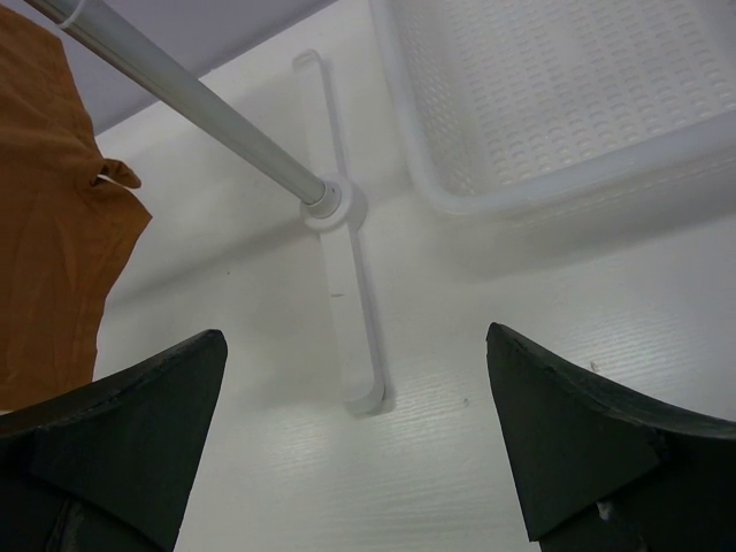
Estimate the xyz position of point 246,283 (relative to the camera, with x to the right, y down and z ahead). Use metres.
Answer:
(-0.123, 0.004, 0.453)

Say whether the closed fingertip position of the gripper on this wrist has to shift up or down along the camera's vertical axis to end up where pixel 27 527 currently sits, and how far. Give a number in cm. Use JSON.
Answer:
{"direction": "down", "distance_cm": 1.7}

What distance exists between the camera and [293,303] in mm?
425

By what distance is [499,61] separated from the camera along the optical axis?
15.97 inches

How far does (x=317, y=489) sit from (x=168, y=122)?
0.480m

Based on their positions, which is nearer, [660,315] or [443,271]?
[660,315]

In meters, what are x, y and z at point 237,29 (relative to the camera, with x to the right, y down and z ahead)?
(-0.158, -0.297, 0.536)

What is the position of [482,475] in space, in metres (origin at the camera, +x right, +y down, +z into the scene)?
(0.079, 0.138, 0.319)

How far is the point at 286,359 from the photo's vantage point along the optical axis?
411 mm

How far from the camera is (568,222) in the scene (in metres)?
0.344

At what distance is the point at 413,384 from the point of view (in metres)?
0.357

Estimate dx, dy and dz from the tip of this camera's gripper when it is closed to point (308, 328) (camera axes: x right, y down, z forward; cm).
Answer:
(-5.0, 2.5, 26.1)

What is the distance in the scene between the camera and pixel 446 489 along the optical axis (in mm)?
326

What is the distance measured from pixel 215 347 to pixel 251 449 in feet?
0.960

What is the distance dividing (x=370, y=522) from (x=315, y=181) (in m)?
0.273

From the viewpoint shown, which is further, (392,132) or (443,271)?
(392,132)

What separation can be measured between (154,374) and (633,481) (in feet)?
0.314

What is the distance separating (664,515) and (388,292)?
1.073 ft

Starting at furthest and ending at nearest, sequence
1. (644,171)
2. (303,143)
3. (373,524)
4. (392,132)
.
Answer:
(303,143) > (392,132) > (373,524) > (644,171)

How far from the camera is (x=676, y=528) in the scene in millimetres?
61

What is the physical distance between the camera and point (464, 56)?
42.1 cm

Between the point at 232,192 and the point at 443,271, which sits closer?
the point at 443,271

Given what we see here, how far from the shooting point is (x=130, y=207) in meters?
0.349

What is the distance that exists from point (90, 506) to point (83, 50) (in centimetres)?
61.7

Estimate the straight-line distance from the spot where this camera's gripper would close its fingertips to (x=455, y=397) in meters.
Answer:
0.216

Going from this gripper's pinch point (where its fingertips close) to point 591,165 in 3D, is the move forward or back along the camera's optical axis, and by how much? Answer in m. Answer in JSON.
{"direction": "forward", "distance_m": 0.099}

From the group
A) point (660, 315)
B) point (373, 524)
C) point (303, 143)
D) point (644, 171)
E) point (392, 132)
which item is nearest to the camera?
point (644, 171)
